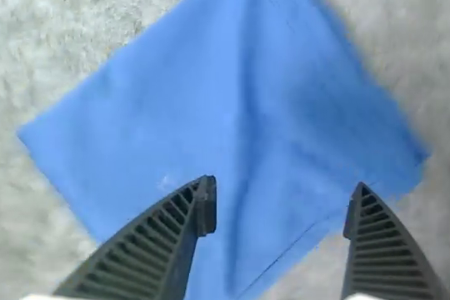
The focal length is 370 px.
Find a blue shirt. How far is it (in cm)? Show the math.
Pixel: (236, 110)
Opposite edges: (95, 238), (354, 48)
Size in pixels = √((354 − 95)² + (238 − 48)²) = 321 px
Physical size ≈ 18.2 cm
Depth = focal length × physical size ÷ size in pixels = 370 × 18.2 ÷ 321 = 21.0 cm
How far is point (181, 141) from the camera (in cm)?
21.3
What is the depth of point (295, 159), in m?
0.210
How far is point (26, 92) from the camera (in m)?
0.217
